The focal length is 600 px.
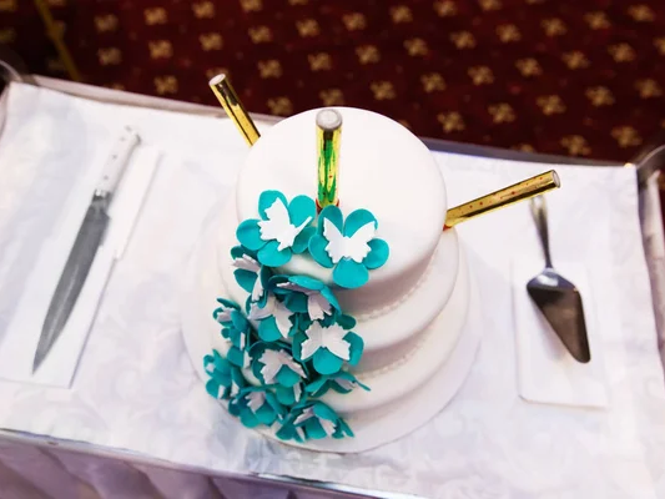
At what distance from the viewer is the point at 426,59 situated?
1.62 metres

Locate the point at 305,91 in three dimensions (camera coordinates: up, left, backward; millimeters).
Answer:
(410, 71, -1569)

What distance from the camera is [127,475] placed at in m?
0.80

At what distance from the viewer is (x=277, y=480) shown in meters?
0.71

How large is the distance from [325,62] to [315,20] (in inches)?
5.7

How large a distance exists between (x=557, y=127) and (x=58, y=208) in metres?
1.21

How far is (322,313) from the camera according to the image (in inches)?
20.8

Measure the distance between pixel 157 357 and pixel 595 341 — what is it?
574mm

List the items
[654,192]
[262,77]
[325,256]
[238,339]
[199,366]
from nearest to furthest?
[325,256]
[238,339]
[199,366]
[654,192]
[262,77]

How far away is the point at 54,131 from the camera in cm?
92

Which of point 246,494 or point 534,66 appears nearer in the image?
point 246,494

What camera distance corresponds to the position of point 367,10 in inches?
65.9

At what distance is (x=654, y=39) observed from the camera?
1672 millimetres

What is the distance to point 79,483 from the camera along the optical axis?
0.87 metres

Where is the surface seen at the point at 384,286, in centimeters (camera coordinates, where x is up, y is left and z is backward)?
(-3, -5, -55)

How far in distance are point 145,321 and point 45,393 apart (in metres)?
0.15

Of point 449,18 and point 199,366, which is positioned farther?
point 449,18

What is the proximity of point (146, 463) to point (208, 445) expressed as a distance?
0.08 meters

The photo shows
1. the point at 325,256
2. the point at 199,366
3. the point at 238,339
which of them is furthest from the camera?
the point at 199,366

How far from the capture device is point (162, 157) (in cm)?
91

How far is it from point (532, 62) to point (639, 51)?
0.98 ft

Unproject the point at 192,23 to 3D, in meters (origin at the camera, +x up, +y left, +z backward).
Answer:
(0.62, 0.38, -1.64)

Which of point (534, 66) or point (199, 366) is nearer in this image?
point (199, 366)
